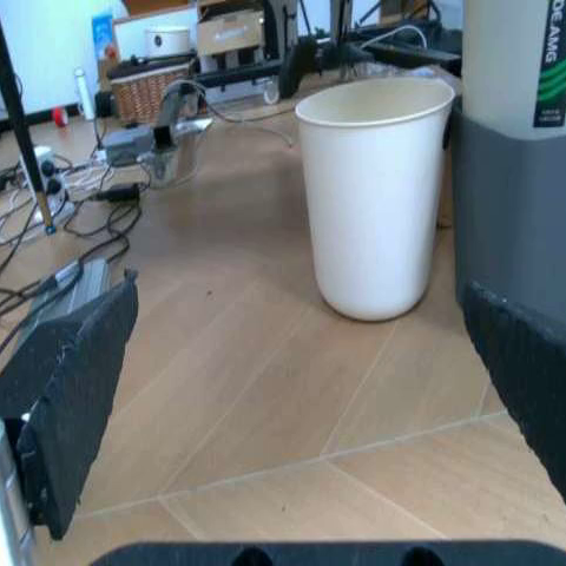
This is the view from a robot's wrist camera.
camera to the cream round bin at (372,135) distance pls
47.9 centimeters
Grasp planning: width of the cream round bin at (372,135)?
18.5 centimeters
